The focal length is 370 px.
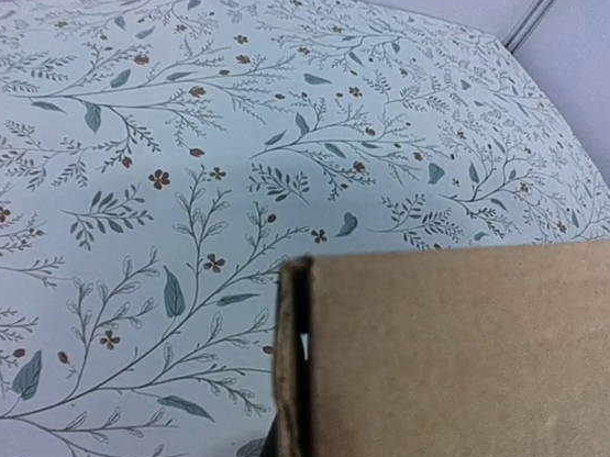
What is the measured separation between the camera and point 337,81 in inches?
15.46

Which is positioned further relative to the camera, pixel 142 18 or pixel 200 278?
pixel 142 18

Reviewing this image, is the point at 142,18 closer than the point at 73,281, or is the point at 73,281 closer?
the point at 73,281

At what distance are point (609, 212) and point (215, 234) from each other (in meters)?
0.614

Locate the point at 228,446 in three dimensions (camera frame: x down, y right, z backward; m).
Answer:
(0.130, -0.046, -0.195)

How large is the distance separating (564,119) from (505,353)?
814 mm

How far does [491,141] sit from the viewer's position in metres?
0.440

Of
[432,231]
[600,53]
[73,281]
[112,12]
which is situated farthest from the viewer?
[600,53]

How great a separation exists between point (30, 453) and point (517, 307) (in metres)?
0.250

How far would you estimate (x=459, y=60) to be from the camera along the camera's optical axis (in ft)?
1.755

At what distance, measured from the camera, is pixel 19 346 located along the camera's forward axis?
179mm

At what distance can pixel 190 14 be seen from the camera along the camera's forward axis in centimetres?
38.2

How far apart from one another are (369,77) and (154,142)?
26.5 cm

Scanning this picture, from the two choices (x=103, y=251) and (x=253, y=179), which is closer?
(x=103, y=251)

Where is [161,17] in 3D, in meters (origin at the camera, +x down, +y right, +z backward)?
(-0.244, -0.168, -0.365)

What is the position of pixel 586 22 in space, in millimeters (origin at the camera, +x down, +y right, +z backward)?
(-416, 572, -531)

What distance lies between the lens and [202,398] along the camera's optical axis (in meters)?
0.205

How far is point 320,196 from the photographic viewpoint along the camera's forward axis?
0.306 meters

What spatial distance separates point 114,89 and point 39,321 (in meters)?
0.212

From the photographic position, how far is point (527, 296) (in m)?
0.056

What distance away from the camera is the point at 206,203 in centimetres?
27.0

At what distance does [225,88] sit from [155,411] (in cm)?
28.1

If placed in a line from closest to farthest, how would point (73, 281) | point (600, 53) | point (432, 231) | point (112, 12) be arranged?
point (73, 281)
point (432, 231)
point (112, 12)
point (600, 53)
